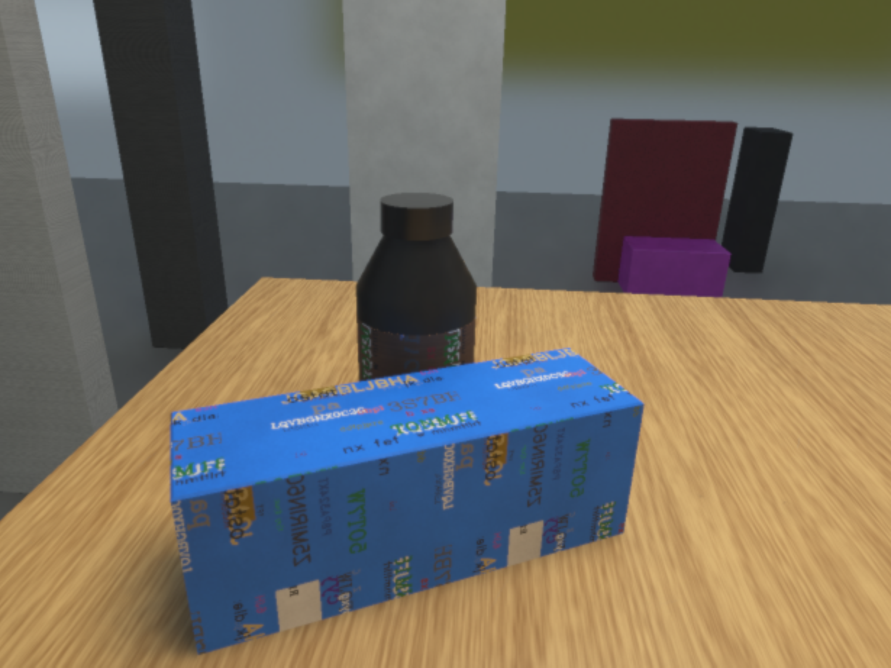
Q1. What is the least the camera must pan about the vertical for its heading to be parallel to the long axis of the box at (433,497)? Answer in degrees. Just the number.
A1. 68

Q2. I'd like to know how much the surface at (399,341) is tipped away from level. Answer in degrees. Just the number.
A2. 90

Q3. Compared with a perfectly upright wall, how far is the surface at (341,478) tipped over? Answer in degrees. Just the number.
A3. 0

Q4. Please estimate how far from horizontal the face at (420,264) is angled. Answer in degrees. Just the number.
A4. 61

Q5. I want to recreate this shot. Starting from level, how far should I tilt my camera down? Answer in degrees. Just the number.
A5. 24

